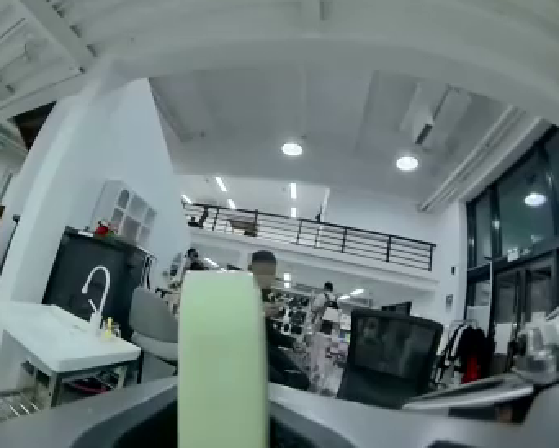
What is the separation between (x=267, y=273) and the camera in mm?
1727

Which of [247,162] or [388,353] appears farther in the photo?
[247,162]

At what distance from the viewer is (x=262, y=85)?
5516 mm

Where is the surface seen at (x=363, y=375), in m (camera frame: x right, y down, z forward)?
(0.518, 0.825, 1.277)

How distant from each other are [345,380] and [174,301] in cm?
361.7

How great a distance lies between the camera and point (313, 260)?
265.41 inches

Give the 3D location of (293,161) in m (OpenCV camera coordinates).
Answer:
(0.433, -1.815, 7.292)

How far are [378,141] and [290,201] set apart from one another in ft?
10.143

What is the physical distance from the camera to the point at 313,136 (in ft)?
22.472

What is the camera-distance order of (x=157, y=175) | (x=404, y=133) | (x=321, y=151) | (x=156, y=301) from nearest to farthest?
(x=156, y=301), (x=157, y=175), (x=404, y=133), (x=321, y=151)

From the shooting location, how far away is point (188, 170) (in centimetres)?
736.3

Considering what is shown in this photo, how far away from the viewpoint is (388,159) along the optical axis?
23.216ft

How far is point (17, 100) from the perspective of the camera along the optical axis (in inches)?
65.69

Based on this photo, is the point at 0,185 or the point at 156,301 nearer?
the point at 156,301

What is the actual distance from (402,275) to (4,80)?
871.0cm

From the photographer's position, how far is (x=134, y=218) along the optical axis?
2945mm

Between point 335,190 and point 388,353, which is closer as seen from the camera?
point 388,353

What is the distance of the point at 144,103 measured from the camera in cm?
313.2

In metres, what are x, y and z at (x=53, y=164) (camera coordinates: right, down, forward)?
(-1.410, -0.444, 1.147)

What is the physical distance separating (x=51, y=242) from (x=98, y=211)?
1517mm

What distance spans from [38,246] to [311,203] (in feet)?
24.035

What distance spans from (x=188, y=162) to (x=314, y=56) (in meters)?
6.783

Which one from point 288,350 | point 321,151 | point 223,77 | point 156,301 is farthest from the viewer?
point 321,151
